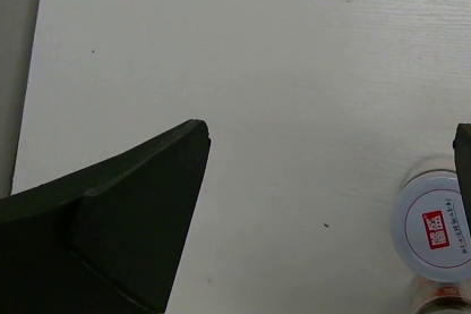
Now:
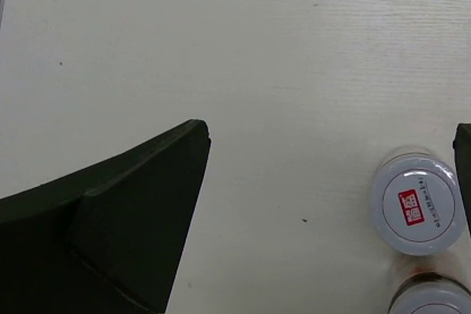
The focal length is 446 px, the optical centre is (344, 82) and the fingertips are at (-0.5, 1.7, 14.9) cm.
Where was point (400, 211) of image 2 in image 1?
[423, 232]
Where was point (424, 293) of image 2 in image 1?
out of view
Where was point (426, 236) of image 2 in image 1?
[450, 262]
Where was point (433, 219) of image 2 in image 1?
[459, 244]
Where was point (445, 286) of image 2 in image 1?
out of view
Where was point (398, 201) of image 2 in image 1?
[422, 222]
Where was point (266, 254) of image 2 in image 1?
[285, 256]
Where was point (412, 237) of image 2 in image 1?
[435, 262]
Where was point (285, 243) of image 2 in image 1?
[305, 247]
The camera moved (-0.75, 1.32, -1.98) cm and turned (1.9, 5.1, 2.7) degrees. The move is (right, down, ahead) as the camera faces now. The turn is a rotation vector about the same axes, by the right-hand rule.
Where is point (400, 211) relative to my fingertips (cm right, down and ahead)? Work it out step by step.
Same point in image 1: (423, 232)
Lens distortion: small
Corrected for the turn = (423, 232) rotated by (-1.9, -5.1, -2.7) degrees = (391, 244)
Shift in y = 244 - 211 = 33 px
Pixels from centre = 244 - 82 = 162 px
Depth = (focal length * move down - pixels from centre * move ahead) / shift = (446 * 1.32 - 162 * (-1.98)) / 33 = (588.72 - (-320.76)) / 33 = 909.48 / 33 = 27.6 cm
Right of the camera = (x - centre x) * depth / focal length = (400 - 344) * 27.6 / 446 = 3.5 cm
Down from the camera = (y - centre y) * depth / focal length = (211 - 82) * 27.6 / 446 = 8.0 cm
From the fingertips = (right, down, depth) - fingertips = (3.5, 8.0, 27.6) - (-0.5, 1.7, 14.9) = (4.0, 6.3, 12.7) cm
Between the fingers? no
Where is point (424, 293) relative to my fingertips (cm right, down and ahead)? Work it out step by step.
Same point in image 1: out of view, so can't triangulate
Estimated depth ≈ 26.7 cm
Right of the camera = (x - centre x) * depth / focal length = (424 - 344) * 26.7 / 446 = 4.8 cm
Down from the camera = (y - centre y) * depth / focal length = (293 - 82) * 26.7 / 446 = 12.6 cm
From the fingertips = (right, down, depth) - fingertips = (4.8, 12.6, 26.7) - (-0.5, 1.7, 14.9) = (5.3, 10.9, 11.8) cm
Between the fingers? no
